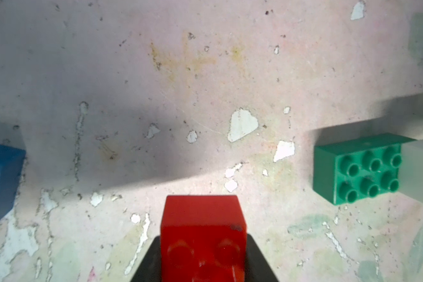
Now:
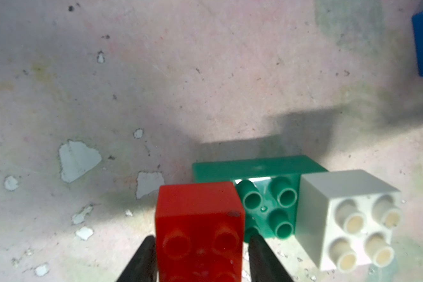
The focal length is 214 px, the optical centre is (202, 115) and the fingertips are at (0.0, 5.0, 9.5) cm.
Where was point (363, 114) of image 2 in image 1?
out of view
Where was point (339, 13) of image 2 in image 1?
[422, 44]
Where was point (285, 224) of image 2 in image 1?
[395, 181]
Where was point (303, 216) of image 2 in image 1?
[405, 174]
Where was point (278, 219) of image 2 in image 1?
[388, 178]
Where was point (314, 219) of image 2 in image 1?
[420, 172]
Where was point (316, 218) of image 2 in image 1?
[421, 171]
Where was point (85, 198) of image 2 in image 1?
[239, 156]
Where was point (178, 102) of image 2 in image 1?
[316, 90]
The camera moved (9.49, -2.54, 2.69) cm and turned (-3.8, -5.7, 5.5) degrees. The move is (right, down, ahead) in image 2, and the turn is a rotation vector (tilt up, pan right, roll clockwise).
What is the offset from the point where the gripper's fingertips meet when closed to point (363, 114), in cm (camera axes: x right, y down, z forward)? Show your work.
Same point in image 1: out of view, so can't triangulate
Estimated depth ~ 11.4 cm
Right of the camera = (x - centre x) * depth / focal length = (363 - 202) * 11.4 / 214 = 8.6 cm
Down from the camera = (y - centre y) * depth / focal length = (114 - 115) * 11.4 / 214 = -0.1 cm
From the fingertips = (right, down, depth) - fingertips = (8.6, -0.1, 11.4) - (0.0, 5.0, 9.5) = (8.6, -5.1, 1.9) cm
If I closed now, would that point be between the fingertips? no
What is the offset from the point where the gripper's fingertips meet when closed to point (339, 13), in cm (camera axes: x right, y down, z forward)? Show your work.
Same point in image 1: (422, 44)
Lens distortion: small
Without the rotation = (422, 44) rotated by (3.8, 5.7, -5.5) degrees = (469, -7)
Parallax in x = 469 - 339 = 130 px
Pixels from centre = 469 - 202 = 267 px
Depth = (focal length * move right - pixels from centre * move ahead) / parallax = (214 * 9.49 - 267 * 2.69) / 130 = (2030.86 - 718.23) / 130 = 1312.63 / 130 = 10.1 cm
Right of the camera ~ 6.5 cm
Down from the camera ~ -4.5 cm
From the fingertips = (right, down, depth) - fingertips = (6.5, -4.5, 10.1) - (0.0, 5.0, 9.5) = (6.5, -9.5, 0.6) cm
If I closed now, would that point be between the fingertips? no
